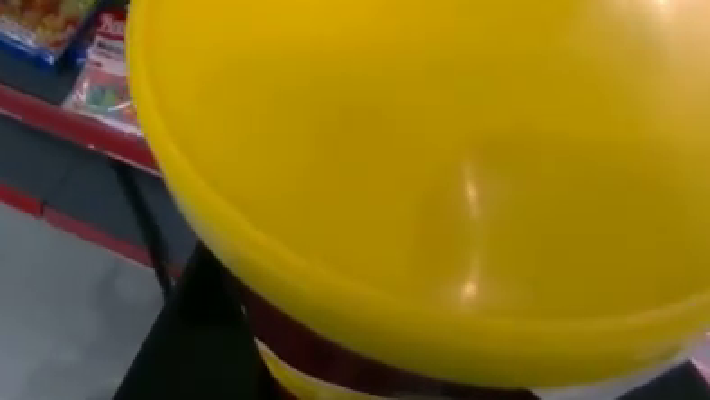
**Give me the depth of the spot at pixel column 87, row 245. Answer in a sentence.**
From the viewpoint of this photo, the spot at pixel column 87, row 245 is 122.4 cm away.

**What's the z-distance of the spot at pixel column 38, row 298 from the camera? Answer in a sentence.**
Along the camera's viewing axis, the spot at pixel column 38, row 298 is 119.1 cm out.

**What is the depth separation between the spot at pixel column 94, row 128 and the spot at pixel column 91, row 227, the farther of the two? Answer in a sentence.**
The difference in camera distance, the spot at pixel column 91, row 227 minus the spot at pixel column 94, row 128, is 36.8 cm.

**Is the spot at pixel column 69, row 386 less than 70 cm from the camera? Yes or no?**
No.

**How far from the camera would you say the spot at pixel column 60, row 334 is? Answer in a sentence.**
The spot at pixel column 60, row 334 lies at roughly 116.5 cm from the camera.

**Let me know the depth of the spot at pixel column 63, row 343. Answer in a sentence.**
The camera is separated from the spot at pixel column 63, row 343 by 115.9 cm.

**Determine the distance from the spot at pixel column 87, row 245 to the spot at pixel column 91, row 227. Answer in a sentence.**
As the crow flies, the spot at pixel column 87, row 245 to the spot at pixel column 91, row 227 is 10.5 cm.

